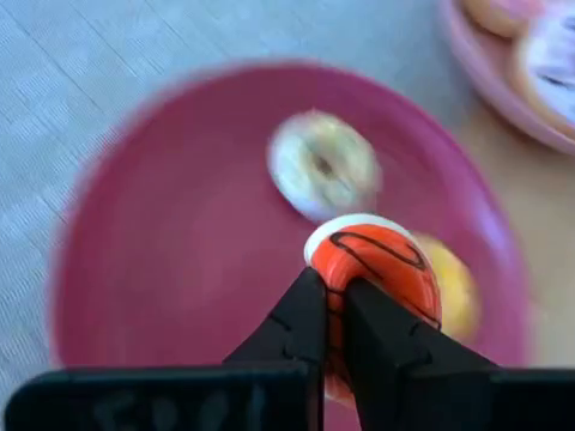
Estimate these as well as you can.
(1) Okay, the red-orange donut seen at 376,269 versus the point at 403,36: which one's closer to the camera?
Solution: the red-orange donut seen at 376,269
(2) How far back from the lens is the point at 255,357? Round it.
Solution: 6 centimeters
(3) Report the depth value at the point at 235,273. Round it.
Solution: 20 centimeters
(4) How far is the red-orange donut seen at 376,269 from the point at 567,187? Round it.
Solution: 27 centimeters
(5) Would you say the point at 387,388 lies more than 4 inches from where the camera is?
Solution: no
